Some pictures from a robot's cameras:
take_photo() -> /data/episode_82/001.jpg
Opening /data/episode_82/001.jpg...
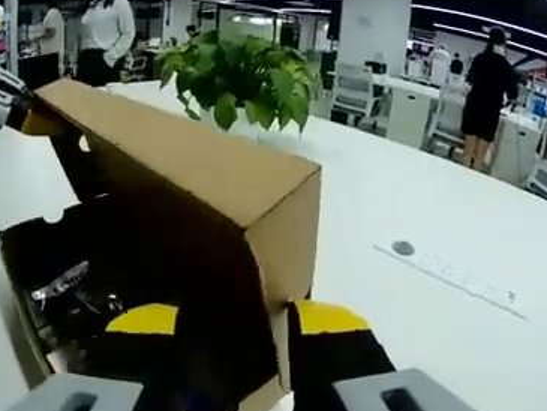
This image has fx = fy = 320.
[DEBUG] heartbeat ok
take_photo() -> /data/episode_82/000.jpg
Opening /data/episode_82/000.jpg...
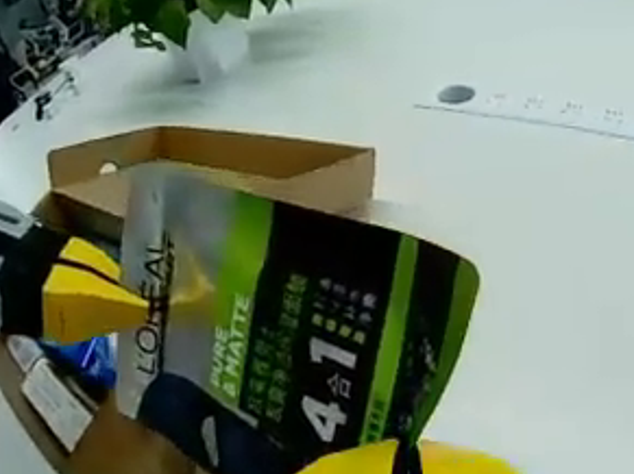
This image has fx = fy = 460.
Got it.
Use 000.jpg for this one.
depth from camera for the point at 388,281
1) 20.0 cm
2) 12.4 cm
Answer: 2)
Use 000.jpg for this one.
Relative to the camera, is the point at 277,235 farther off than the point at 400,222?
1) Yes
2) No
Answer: 2)
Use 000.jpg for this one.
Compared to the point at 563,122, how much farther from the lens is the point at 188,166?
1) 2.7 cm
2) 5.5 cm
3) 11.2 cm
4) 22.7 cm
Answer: 3)
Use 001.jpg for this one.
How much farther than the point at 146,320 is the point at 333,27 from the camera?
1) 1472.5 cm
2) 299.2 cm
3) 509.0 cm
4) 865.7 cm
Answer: 3)
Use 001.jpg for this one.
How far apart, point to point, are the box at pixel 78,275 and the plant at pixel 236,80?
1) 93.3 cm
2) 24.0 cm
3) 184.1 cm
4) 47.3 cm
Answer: 4)
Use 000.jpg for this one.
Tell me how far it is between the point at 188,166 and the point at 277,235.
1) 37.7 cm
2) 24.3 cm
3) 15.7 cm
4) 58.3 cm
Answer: 1)
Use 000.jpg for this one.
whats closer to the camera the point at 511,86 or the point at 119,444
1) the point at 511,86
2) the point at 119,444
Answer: 2)
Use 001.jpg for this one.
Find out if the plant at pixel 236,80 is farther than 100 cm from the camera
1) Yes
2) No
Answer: 2)
